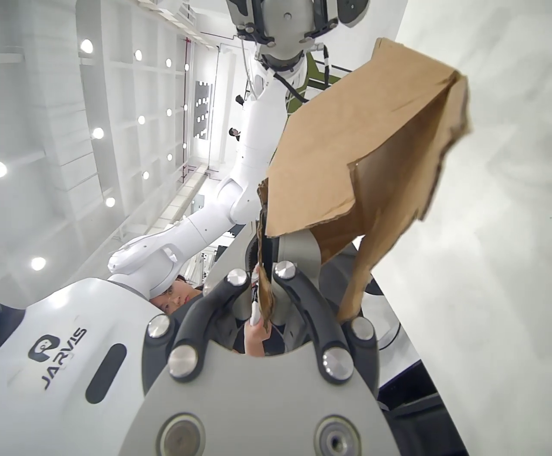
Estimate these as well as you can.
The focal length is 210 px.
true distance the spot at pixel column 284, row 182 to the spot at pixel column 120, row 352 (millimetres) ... 332
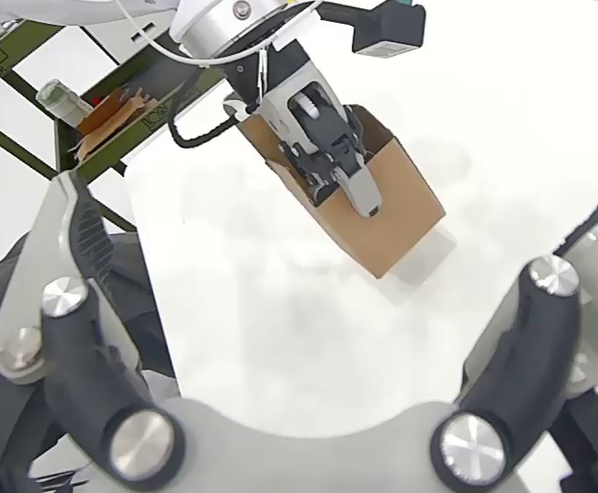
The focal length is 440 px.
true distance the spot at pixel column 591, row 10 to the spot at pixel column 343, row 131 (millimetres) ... 366
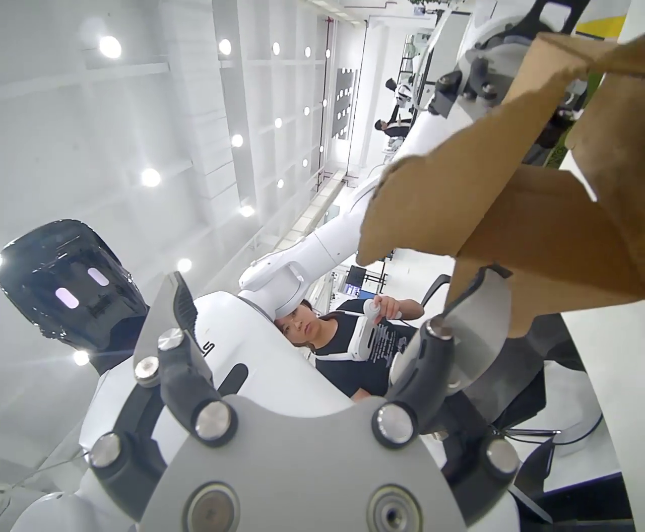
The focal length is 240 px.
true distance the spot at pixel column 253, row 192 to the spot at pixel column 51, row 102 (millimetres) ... 3259
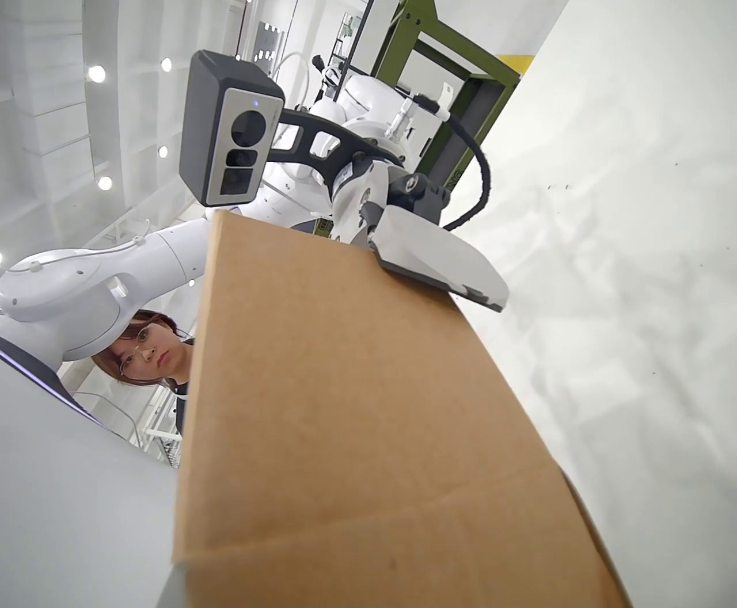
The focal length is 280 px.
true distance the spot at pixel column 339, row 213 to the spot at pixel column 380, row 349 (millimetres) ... 138
